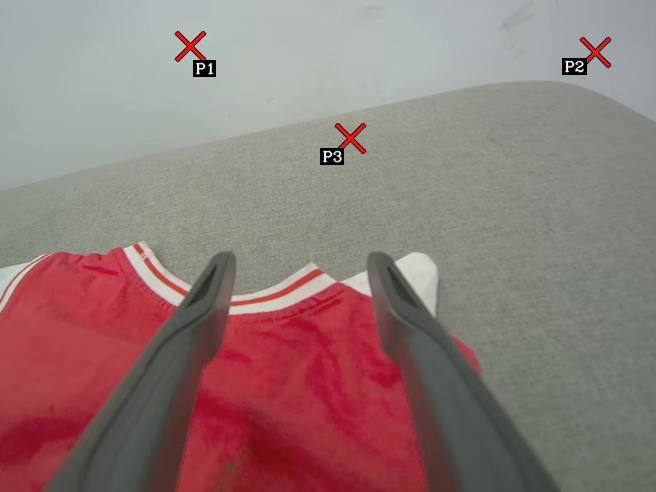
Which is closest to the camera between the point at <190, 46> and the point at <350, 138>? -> point at <350, 138>
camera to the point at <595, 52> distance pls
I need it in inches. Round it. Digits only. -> 21
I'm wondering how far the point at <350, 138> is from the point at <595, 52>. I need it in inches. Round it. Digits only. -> 19
